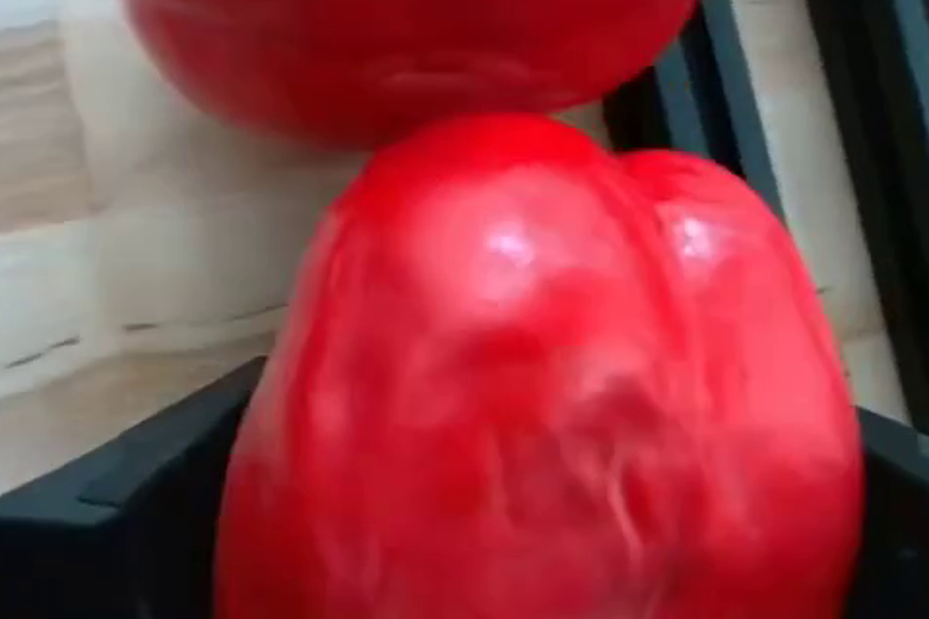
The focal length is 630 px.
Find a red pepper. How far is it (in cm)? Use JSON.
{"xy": [545, 447], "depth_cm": 5.7}
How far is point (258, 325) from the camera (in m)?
0.12
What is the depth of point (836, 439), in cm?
6.6
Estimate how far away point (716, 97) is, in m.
0.12
